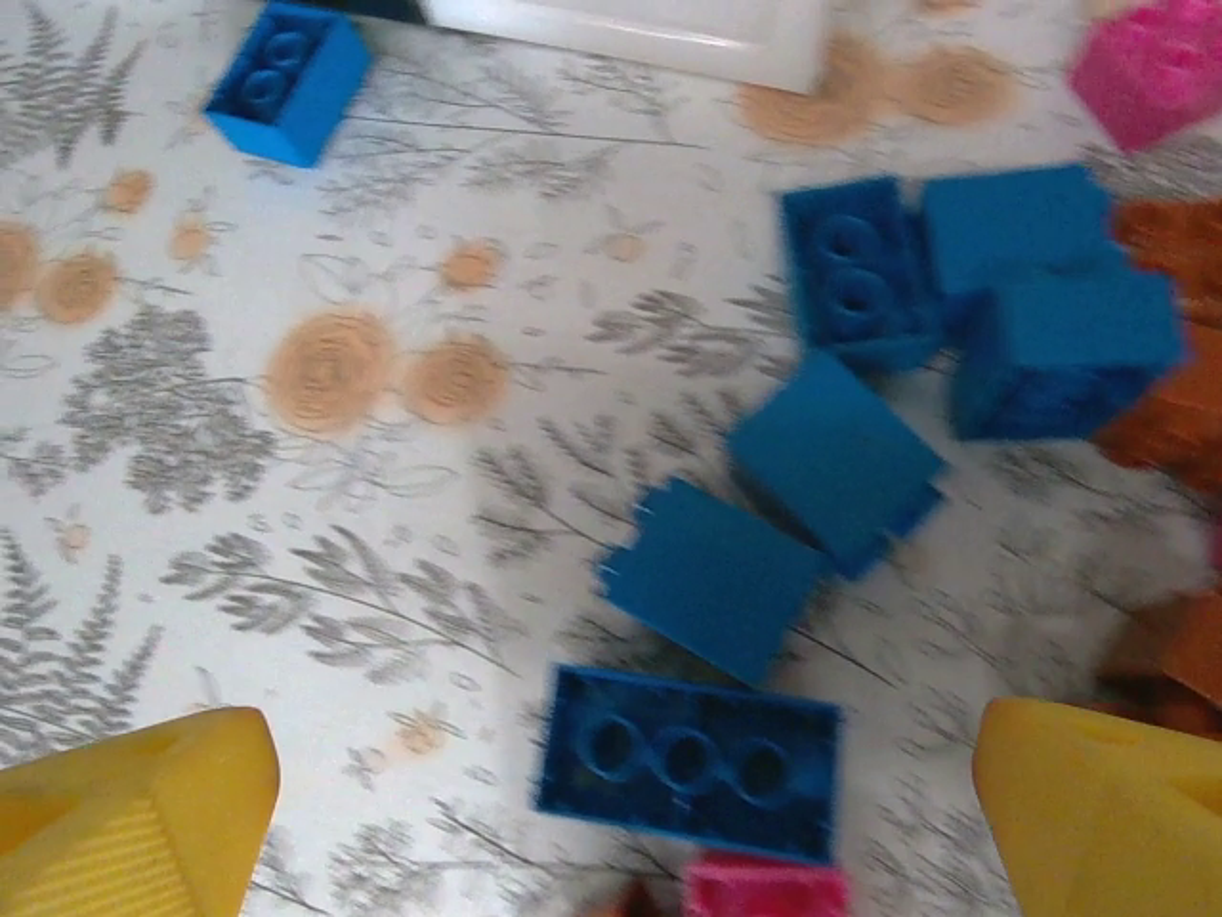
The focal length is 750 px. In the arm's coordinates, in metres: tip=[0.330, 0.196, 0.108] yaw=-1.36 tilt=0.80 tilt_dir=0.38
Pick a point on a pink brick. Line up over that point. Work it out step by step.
Pink brick: at (764, 889)
Going straight down, the gripper lands at: (681, 737)
Gap right in the image ≈ 0.016 m
Gap up in the image ≈ -0.029 m
Image right, in the arm's axes = (cos(yaw), sin(yaw)) = (cos(-1.36), sin(-1.36)) = (0.209, -0.978)
Image up, in the arm's axes = (-sin(yaw), cos(yaw)) = (0.978, 0.209)
Move = gap right × image right + gap up × image up = 0.016 × (0.209, -0.978) + (-0.029) × (0.978, 0.209) = (-0.025, -0.022) m
Target = tip + move = (0.330, 0.196) + (-0.025, -0.022) = (0.305, 0.174) m
Length of the move = √((-0.025)² + (-0.022)²) = 0.033 m
Already lined up (within 0.02 m)? 0.033 ≥ 0.02, so no
